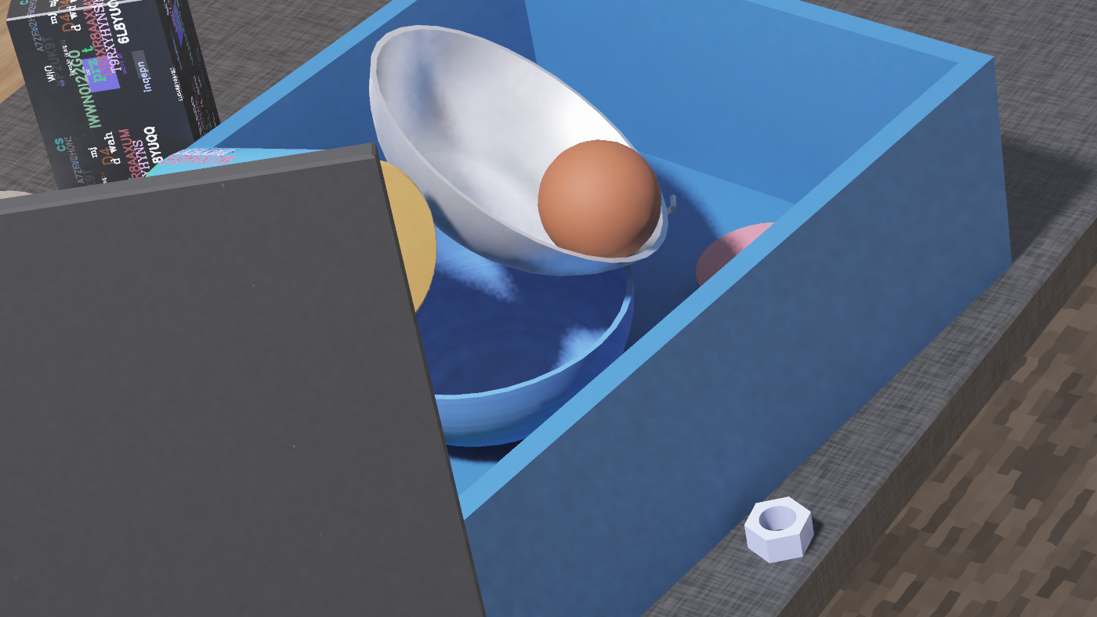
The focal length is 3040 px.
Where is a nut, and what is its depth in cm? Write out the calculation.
Pixel: (776, 520)
Edge pixels: (746, 536), (811, 523)
Span in pixels = sqrt((811 - 746)**2 + (536 - 523)**2) = 66 px
Physical span ~ 2.9 cm
Depth = focal length * physical span / span in pixels = 3040 * 2.9 / 66 = 133.6 cm
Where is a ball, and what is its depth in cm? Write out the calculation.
Pixel: (599, 200)
Edge pixels: (539, 190), (660, 206)
Span in pixels = sqrt((660 - 539)**2 + (206 - 190)**2) = 122 px
Physical span ~ 5.5 cm
Depth = focal length * physical span / span in pixels = 3040 * 5.5 / 122 = 137.0 cm
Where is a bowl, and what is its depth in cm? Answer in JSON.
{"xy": [485, 142], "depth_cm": 146.1}
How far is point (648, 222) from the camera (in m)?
1.381
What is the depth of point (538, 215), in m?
1.444
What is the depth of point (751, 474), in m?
1.348
